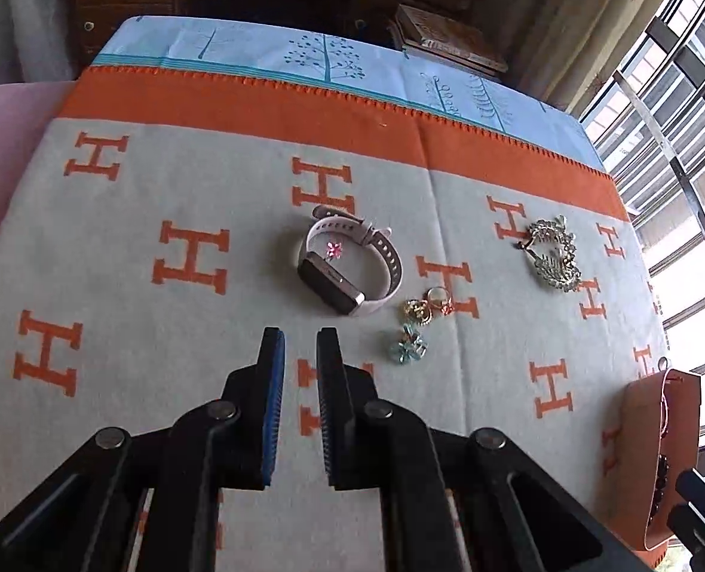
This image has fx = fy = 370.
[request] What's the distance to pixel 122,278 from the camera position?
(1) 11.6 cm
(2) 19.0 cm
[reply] 2
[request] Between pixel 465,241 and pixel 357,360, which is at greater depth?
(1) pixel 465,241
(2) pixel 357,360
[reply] 1
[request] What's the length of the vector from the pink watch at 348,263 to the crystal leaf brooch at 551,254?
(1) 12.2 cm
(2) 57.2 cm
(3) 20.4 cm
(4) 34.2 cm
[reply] 3
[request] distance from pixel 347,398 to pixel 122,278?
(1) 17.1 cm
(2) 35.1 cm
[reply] 1
